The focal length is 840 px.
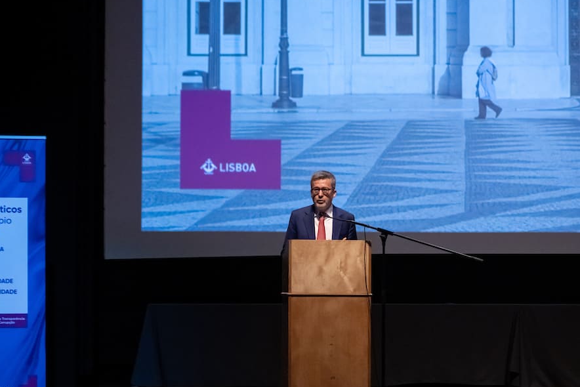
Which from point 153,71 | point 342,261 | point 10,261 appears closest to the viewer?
point 342,261

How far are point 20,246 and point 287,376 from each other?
2256mm

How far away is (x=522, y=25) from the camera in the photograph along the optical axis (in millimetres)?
6496

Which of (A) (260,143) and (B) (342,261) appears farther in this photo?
(A) (260,143)

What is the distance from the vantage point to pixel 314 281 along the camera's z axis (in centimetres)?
445

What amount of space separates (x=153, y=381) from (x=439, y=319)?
7.21ft

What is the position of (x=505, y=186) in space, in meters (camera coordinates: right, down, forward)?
(1.68, -0.05, 6.47)

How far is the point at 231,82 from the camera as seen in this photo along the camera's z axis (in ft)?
21.8

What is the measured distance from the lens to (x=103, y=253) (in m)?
7.16

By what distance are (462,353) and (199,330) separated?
1987mm

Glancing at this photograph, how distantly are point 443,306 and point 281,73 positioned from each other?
87.3 inches

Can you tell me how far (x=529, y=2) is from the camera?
648 centimetres

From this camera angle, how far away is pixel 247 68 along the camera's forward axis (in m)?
6.63

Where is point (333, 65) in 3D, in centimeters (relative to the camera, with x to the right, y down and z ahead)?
(35, -101, 663)

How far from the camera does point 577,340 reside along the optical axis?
6152mm

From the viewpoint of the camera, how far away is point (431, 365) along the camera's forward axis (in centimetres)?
623

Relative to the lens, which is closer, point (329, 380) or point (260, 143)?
point (329, 380)

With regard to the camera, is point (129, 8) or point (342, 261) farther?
point (129, 8)

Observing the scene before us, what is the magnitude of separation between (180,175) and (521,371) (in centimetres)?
300

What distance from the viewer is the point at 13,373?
18.4 ft

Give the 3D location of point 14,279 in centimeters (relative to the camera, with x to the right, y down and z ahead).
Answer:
(-186, 58, 567)

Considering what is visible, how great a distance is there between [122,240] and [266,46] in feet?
6.25

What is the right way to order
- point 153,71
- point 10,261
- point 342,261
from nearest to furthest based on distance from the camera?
point 342,261
point 10,261
point 153,71
